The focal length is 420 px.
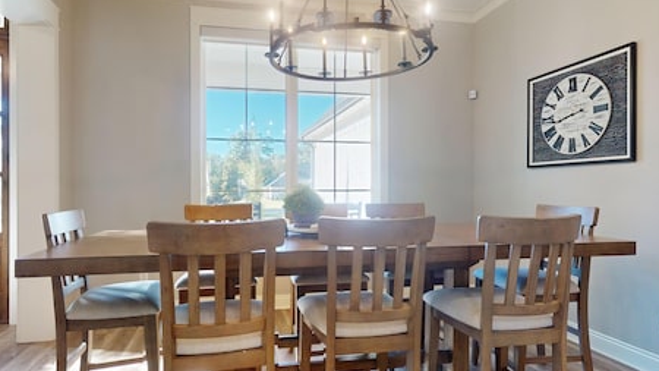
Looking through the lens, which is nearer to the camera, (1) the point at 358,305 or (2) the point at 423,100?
(1) the point at 358,305

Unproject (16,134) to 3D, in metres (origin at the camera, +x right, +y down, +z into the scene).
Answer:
(-2.16, -0.35, 2.75)

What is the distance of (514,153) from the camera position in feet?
11.9

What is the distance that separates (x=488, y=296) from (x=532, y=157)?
2.15m

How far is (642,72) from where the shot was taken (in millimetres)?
2606

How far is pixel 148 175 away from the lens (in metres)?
3.37

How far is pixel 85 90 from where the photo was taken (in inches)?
127

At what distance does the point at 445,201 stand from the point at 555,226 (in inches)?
97.6

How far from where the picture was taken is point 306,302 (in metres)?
1.86

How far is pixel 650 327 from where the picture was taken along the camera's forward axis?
2.55 m

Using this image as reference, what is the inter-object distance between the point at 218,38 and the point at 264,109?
2.30ft

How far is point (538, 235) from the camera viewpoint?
1.60 metres

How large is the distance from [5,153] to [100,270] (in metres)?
2.43

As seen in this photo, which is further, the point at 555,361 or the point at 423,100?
the point at 423,100

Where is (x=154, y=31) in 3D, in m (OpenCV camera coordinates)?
(-1.44, -1.26, 3.36)

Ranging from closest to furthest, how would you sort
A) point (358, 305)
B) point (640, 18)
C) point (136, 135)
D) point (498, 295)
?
point (358, 305)
point (498, 295)
point (640, 18)
point (136, 135)

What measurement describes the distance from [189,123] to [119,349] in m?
1.79

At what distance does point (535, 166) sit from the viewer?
11.1 feet

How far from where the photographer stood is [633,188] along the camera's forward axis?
266 cm

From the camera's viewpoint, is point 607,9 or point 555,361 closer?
point 555,361

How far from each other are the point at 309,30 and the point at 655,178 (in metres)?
2.13

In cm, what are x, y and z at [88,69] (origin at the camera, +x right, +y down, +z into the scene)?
(-193, -92, 323)

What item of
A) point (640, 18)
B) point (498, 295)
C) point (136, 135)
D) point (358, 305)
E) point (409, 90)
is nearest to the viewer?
point (358, 305)
